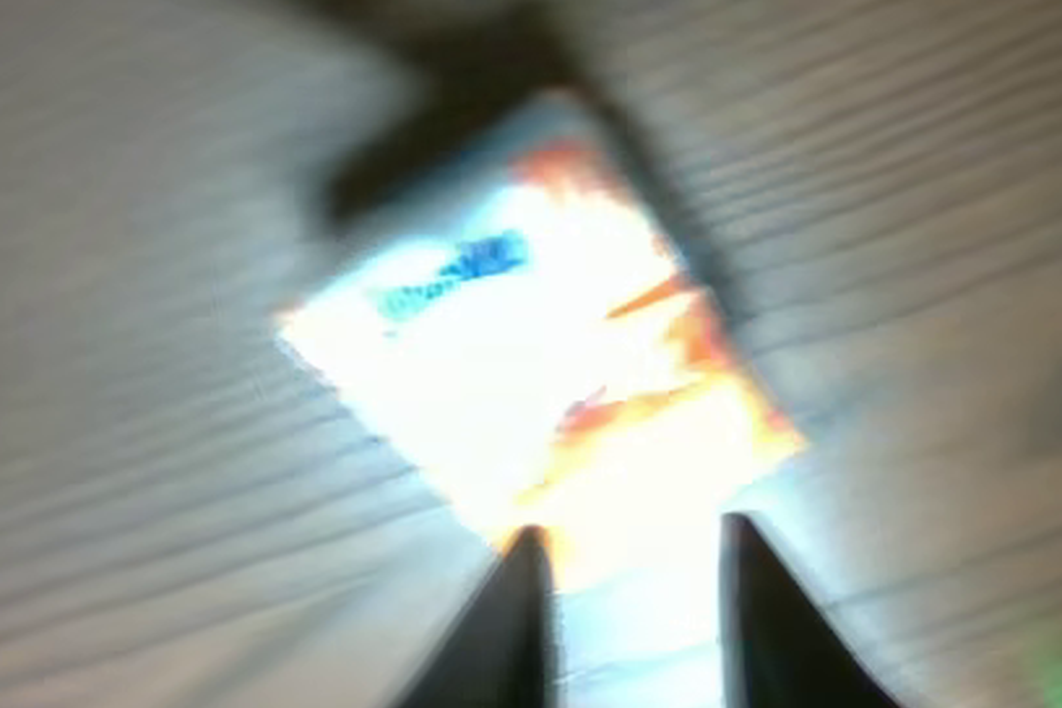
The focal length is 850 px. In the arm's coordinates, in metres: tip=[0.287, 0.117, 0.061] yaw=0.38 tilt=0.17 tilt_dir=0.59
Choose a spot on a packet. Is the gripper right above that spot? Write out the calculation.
Packet: at (508, 329)
Going straight down, the gripper lands at: (575, 394)
Error right in the image ≈ -0.010 m
Error up in the image ≈ 0.013 m
Image right, in the arm's axes = (cos(yaw), sin(yaw)) = (cos(0.38), sin(0.38)) = (0.929, 0.371)
Image up, in the arm's axes = (-sin(yaw), cos(yaw)) = (-0.371, 0.929)
Move = error right × image right + error up × image up = -0.010 × (0.929, 0.371) + 0.013 × (-0.371, 0.929) = (-0.014, 0.008) m
New position = tip + move = (0.287, 0.117) + (-0.014, 0.008) = (0.273, 0.125) m
Distance to move = √((-0.014)² + 0.008²) = 0.016 m
Lined up (within 0.02 m)? 0.016 < 0.02, so yes
